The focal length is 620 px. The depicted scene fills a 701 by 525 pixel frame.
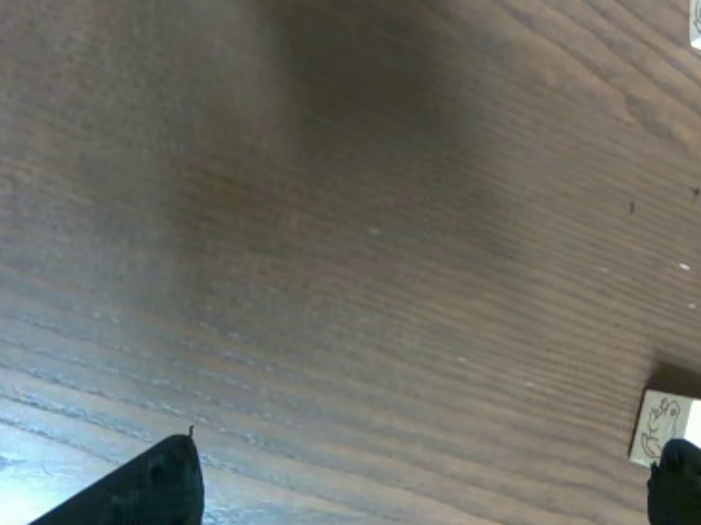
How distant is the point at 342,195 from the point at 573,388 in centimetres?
12.1

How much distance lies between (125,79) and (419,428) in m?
0.15

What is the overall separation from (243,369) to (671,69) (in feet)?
0.74

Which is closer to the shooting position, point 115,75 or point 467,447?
point 115,75

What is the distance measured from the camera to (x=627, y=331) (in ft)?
0.82

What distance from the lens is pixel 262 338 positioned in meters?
0.21

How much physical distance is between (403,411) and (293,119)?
0.11 meters

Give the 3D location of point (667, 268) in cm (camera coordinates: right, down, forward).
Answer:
(14.0, 0.3, 25.8)

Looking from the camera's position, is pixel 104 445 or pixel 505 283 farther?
pixel 505 283

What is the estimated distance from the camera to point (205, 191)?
0.695ft

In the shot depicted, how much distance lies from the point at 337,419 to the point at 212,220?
8.0 cm

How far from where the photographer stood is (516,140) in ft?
0.80

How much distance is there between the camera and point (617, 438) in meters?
0.25

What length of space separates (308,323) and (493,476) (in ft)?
0.30

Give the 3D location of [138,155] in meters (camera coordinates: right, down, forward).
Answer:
(-0.067, -0.034, 0.207)

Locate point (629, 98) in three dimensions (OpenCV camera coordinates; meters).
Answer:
(0.122, -0.072, 0.258)

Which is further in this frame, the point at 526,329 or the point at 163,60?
the point at 526,329

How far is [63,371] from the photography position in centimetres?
19.9

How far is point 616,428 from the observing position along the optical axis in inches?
9.70

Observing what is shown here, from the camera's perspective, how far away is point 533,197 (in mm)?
243

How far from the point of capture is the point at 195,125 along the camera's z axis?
21.2cm
